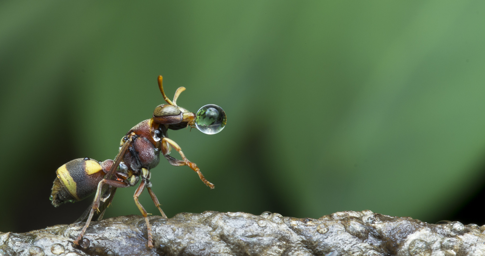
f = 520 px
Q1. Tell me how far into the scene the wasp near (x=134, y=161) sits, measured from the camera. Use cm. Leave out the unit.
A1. 3.3

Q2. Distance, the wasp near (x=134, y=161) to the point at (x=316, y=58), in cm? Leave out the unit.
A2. 1.5

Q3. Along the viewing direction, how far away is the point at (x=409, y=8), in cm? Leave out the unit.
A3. 3.6

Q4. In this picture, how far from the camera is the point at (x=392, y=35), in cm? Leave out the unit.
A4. 3.6

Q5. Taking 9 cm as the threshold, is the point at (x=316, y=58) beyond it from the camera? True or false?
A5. False.

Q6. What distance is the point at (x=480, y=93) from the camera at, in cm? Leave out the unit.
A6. 3.6

